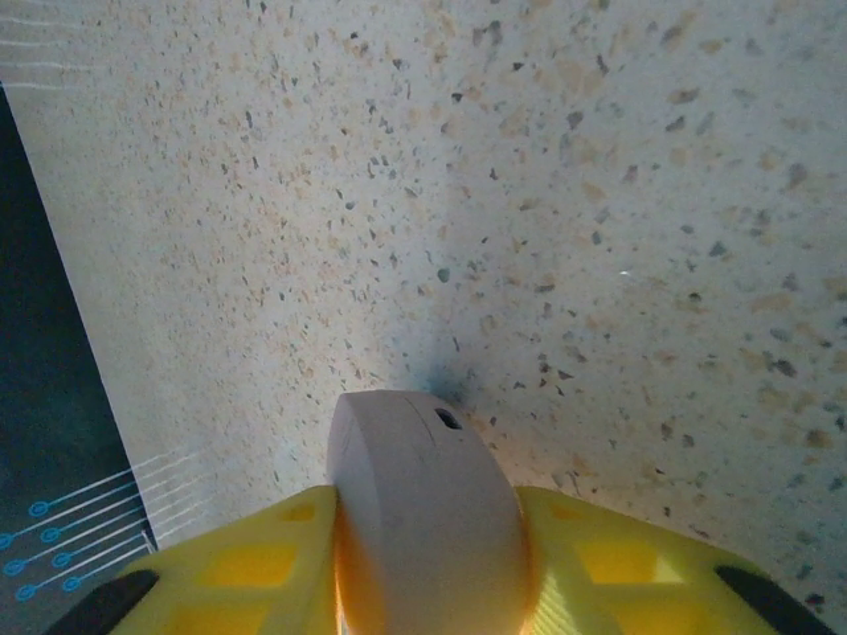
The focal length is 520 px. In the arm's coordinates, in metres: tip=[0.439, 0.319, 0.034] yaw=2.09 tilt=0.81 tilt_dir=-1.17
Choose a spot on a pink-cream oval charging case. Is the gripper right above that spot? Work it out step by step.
Pink-cream oval charging case: at (424, 508)
Where the gripper would land: (508, 462)
Gap right in the image ≈ 0.009 m (measured in the arm's xy plane; from this camera angle, the point appears left of the landing spot)
Gap up in the image ≈ 0.013 m (measured in the arm's xy plane; from this camera angle, the point appears below the landing spot)
Image right, in the arm's axes = (cos(yaw), sin(yaw)) = (cos(2.09), sin(2.09)) = (-0.496, 0.868)
Image up, in the arm's axes = (-sin(yaw), cos(yaw)) = (-0.868, -0.496)
Move = gap right · image right + gap up · image up = 0.009 · (-0.496, 0.868) + 0.013 · (-0.868, -0.496) = (-0.016, 0.001) m
New position = tip + move = (0.439, 0.319) + (-0.016, 0.001) = (0.423, 0.320) m
Length of the move = √((-0.016)² + 0.001²) = 0.016 m
Lined up (within 0.02 m)? 0.016 < 0.02, so yes
